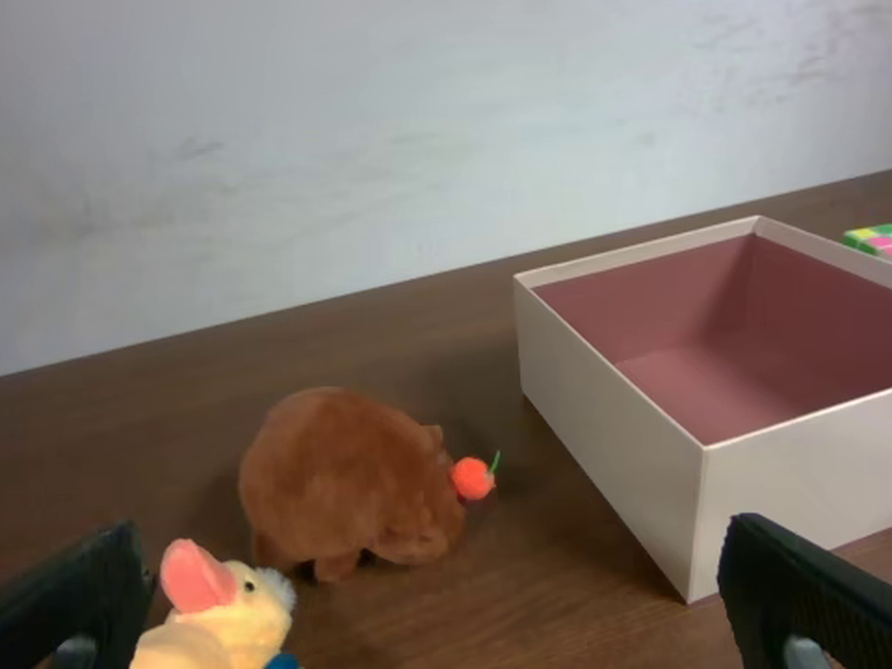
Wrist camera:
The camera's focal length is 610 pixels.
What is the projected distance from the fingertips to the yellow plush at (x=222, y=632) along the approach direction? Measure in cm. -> 9.1 centimeters
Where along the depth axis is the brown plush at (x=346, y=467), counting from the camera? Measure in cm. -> 28.3 centimeters
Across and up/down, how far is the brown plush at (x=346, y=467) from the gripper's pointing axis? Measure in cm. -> Left 4.4 centimeters, down 10.8 centimeters
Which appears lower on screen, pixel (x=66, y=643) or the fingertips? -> Pixel (x=66, y=643)
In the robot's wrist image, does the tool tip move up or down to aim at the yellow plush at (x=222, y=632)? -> Down
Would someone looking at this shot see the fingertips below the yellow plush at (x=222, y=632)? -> No
